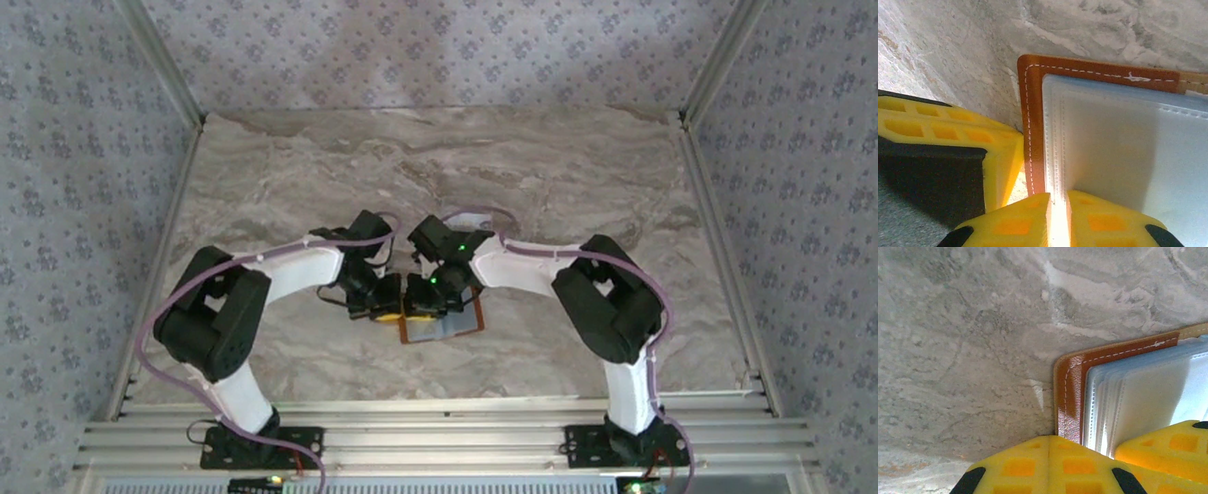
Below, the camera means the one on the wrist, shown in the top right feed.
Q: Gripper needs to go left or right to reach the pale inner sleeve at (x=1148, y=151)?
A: Right.
